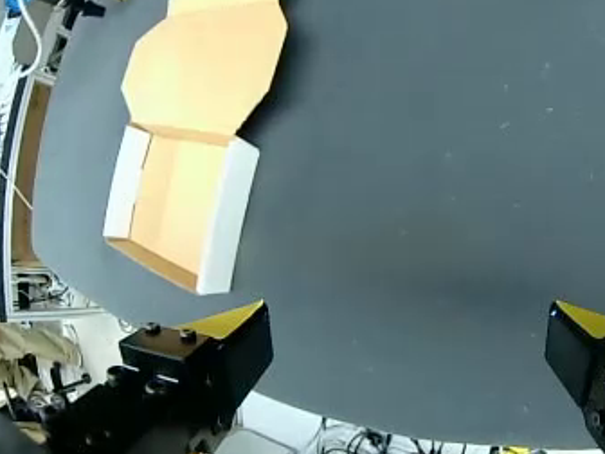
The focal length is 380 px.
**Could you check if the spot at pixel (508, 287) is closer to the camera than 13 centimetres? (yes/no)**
no

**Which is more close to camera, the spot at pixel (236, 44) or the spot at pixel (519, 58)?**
spot at pixel (519, 58)

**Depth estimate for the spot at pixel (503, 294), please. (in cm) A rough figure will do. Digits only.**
24

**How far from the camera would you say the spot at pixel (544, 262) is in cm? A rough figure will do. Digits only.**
23

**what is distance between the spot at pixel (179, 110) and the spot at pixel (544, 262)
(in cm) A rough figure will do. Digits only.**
36

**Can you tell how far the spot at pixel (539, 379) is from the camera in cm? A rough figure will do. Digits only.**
22

